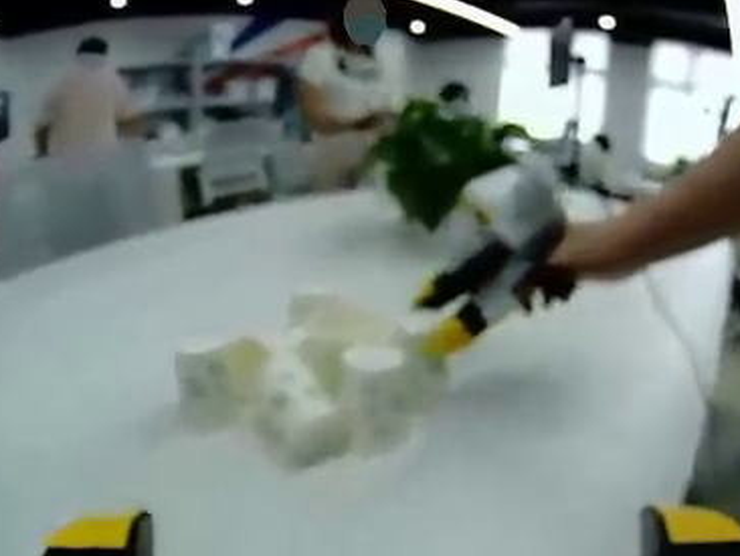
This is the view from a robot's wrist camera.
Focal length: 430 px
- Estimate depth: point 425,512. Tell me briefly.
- I'd say 29 centimeters.
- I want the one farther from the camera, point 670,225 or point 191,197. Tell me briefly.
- I think point 191,197.
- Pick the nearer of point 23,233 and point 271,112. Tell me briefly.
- Going with point 23,233.
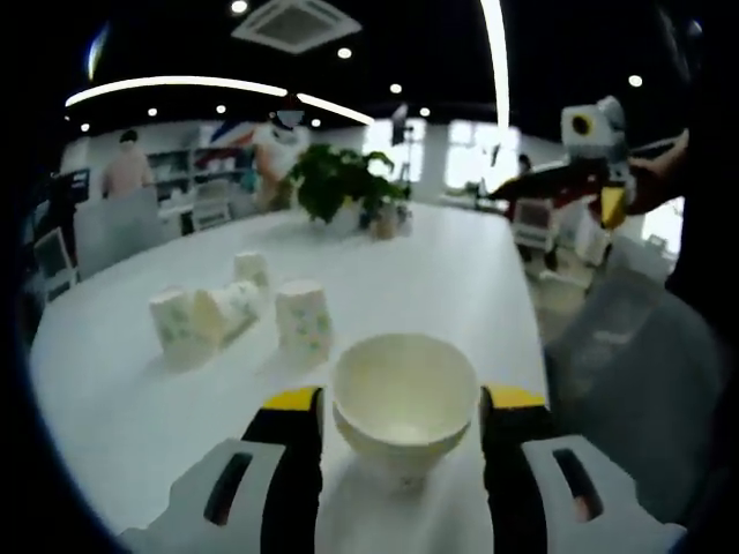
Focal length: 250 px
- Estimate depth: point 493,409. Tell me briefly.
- I'd say 8 centimeters.
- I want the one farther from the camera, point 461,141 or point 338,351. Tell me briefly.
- I think point 461,141.
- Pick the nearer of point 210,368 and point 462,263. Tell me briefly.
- Going with point 210,368.
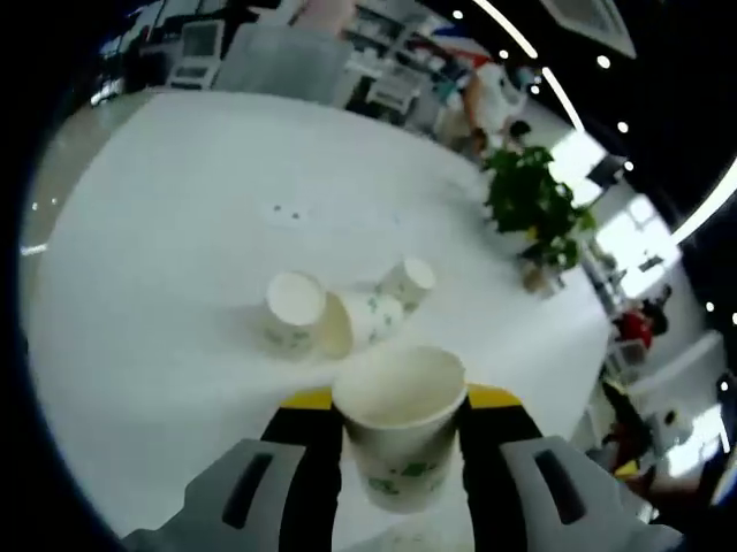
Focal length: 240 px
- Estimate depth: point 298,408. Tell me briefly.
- I'd say 9 centimeters.
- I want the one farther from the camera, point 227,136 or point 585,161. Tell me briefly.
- I think point 585,161.
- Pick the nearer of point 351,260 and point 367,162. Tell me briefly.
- Going with point 351,260.
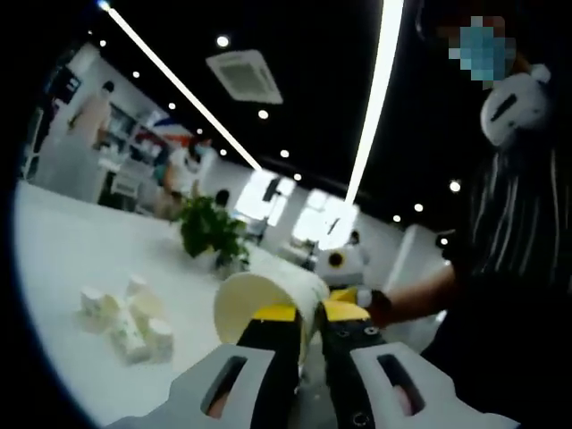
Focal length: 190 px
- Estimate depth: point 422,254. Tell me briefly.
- I'd say 445 centimeters.
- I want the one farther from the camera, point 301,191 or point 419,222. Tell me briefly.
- I think point 301,191.
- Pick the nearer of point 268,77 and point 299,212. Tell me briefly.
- Going with point 268,77.
